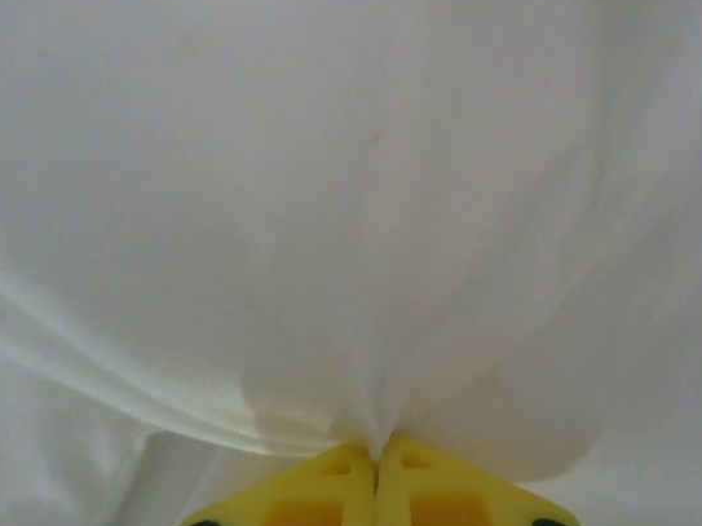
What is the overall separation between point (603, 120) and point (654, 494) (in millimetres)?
86

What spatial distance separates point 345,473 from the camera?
0.256 ft

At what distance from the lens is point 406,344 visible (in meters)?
0.094

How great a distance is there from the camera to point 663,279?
0.363 ft

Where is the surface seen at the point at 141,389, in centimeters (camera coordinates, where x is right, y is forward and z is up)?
(-3.7, 9.1, -2.3)

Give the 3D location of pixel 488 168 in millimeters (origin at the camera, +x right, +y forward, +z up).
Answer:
(28, 101, 19)

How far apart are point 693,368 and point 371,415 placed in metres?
0.081

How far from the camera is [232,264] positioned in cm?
9.4

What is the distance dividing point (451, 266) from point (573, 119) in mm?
44

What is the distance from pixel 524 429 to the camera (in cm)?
10.1

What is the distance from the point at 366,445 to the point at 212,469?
2.9 cm

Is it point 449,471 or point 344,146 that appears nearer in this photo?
point 449,471

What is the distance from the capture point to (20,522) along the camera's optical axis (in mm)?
88

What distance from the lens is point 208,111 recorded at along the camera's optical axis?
98 millimetres

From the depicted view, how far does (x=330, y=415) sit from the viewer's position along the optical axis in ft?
0.299

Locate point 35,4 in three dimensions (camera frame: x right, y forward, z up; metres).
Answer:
(-0.057, 0.094, 0.047)

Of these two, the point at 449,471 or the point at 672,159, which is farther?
the point at 672,159

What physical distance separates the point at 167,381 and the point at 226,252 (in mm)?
26

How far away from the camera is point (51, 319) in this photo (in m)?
0.090

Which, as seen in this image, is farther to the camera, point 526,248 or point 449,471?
point 526,248

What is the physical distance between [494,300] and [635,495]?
0.061 meters
